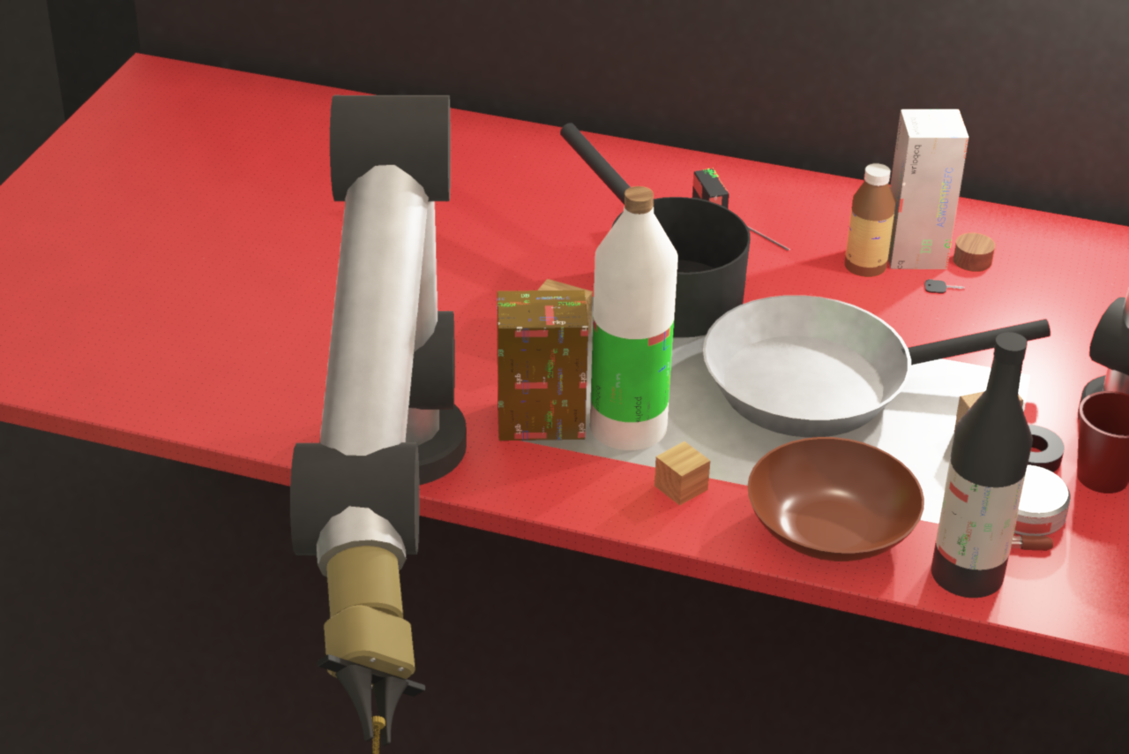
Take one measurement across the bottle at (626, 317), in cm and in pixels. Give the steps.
Actual span ~ 8.6 cm
Edge pixels: (593, 316), (673, 319)
Span in pixels = sqrt((673 - 593)**2 + (319 - 316)**2) = 80 px
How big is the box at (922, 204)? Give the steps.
Actual span ~ 20.4 cm
Edge pixels: (914, 268), (936, 110)
Span in pixels = sqrt((936 - 914)**2 + (268 - 110)**2) = 160 px
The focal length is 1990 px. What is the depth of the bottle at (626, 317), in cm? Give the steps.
Depth = focal length * actual span / span in pixels = 1990 * 8.6 / 80 = 213.9 cm
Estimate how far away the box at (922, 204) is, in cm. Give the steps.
Depth = focal length * actual span / span in pixels = 1990 * 20.4 / 160 = 253.7 cm
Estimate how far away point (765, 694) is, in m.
3.030
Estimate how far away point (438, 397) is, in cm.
212.1
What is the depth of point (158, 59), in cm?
292.7
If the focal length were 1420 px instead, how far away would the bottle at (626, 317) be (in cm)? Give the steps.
Depth = focal length * actual span / span in pixels = 1420 * 8.6 / 80 = 152.7 cm
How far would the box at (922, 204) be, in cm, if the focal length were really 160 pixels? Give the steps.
Depth = focal length * actual span / span in pixels = 160 * 20.4 / 160 = 20.4 cm
